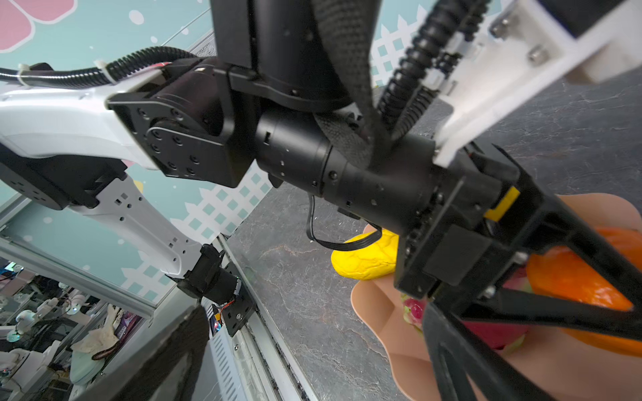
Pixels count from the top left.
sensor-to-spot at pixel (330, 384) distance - 29.1 cm
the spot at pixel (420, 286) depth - 11.2 cm
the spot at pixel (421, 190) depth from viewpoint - 10.5 cm
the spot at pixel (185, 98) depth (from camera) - 13.3 cm
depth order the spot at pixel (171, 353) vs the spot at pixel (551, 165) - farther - the spot at pixel (551, 165)
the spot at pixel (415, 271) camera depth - 10.9 cm
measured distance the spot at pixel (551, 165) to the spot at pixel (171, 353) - 44.1 cm
